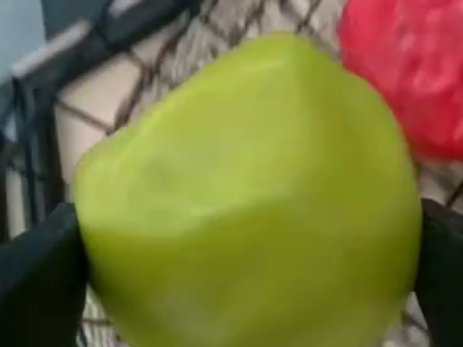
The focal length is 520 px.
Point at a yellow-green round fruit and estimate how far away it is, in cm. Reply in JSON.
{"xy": [246, 213], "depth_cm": 8.7}
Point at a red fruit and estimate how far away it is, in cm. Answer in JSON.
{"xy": [452, 45], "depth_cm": 18.0}
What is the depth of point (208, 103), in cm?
9.7
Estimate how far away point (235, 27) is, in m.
0.308
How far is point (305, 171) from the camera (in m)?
0.088
